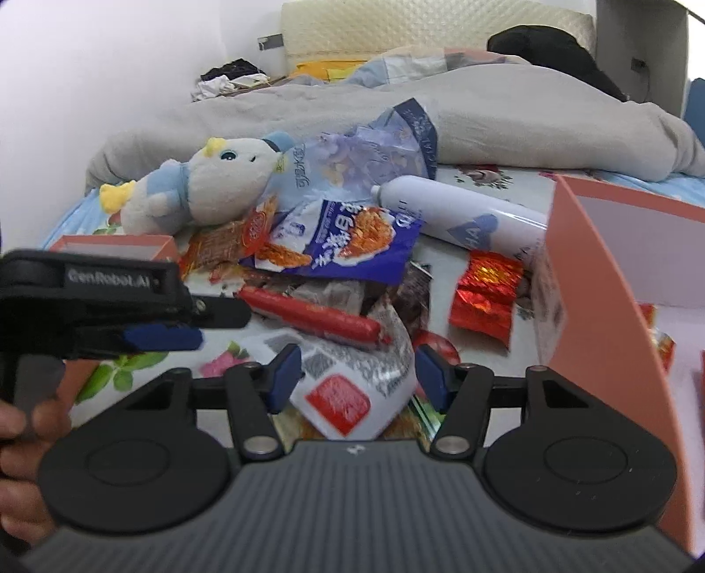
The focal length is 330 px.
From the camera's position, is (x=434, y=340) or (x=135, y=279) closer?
(x=135, y=279)

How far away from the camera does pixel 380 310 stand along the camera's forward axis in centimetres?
22.4

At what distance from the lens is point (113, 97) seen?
97.9cm

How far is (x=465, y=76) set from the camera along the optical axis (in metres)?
0.666

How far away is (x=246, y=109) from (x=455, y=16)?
4.835ft

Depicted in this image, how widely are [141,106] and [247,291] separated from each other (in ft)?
5.006

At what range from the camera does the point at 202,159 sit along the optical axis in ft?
1.179

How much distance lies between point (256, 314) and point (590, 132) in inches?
24.21

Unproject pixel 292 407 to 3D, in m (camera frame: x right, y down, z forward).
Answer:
(-0.043, 0.090, 0.202)

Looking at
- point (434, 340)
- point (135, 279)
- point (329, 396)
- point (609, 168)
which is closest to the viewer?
point (135, 279)

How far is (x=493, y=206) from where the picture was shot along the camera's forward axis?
11.52 inches

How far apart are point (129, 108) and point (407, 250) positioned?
1.556m

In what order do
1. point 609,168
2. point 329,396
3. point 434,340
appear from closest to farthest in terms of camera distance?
point 329,396 < point 434,340 < point 609,168

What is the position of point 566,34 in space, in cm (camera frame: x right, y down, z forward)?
(73.7, -83.7, 73.6)

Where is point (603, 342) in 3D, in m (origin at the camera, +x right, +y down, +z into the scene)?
(0.115, 0.033, 0.119)

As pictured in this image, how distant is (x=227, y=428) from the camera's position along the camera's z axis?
0.192 m

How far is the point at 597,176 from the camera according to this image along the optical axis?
0.457 meters

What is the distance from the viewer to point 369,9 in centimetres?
136.4

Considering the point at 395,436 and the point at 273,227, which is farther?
the point at 273,227

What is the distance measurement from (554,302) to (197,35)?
217.6 centimetres

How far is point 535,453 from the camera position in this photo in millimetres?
48

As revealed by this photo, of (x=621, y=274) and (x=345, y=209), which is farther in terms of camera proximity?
(x=345, y=209)

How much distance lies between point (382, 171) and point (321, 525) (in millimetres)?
379
